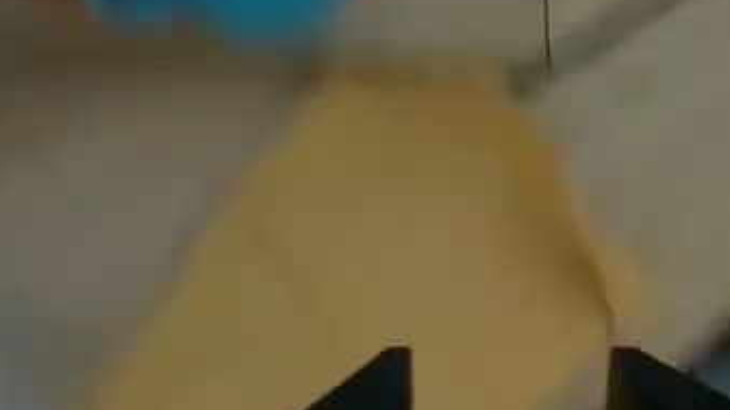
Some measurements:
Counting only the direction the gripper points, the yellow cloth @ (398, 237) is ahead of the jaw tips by 10.3 inches.
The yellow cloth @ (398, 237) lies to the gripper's left.
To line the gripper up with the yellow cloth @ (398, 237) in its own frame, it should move 1.6 inches to the left and 2.4 inches down.
